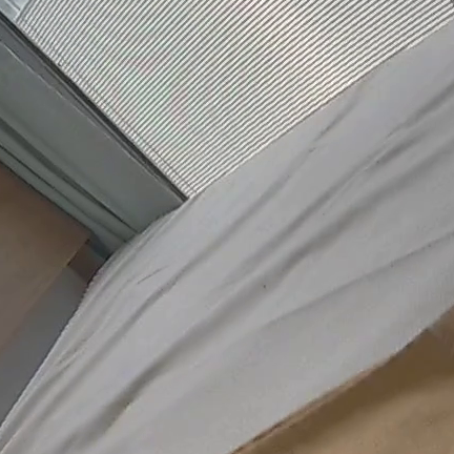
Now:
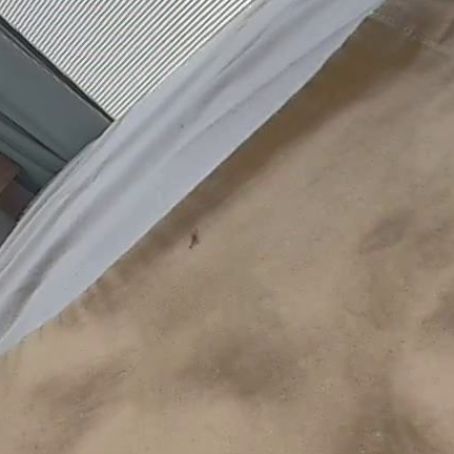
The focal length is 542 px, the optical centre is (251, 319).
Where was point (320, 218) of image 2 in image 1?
out of view
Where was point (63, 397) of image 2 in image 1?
out of view
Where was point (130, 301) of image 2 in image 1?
out of view
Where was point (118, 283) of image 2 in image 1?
out of view
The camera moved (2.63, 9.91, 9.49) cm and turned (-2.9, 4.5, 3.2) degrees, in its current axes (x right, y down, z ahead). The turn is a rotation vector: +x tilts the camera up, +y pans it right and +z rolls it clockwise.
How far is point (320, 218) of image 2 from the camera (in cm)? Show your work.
In image 1: out of view, so can't triangulate
Depth ≈ 15.4 cm
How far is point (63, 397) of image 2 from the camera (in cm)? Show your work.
In image 1: out of view, so can't triangulate
Depth ≈ 20.3 cm
